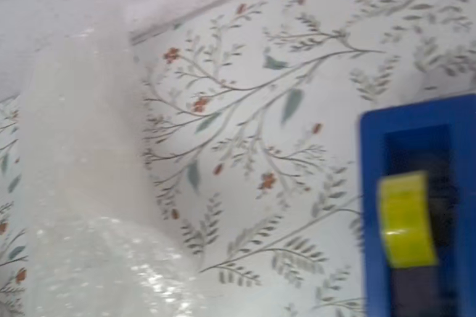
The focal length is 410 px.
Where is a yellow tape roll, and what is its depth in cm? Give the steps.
Location: (406, 229)
Endpoints: (380, 224), (429, 218)
Span in pixels = √((429 - 380)² + (224 - 218)²) = 49 px
Real span ≈ 2.0 cm
Distance from the camera = focal length · real span / span in pixels = 410 · 2.0 / 49 = 16.7 cm
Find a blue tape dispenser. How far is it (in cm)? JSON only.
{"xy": [430, 290], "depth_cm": 18.6}
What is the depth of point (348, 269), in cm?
26.2
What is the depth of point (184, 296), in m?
0.23
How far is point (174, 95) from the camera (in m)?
0.39
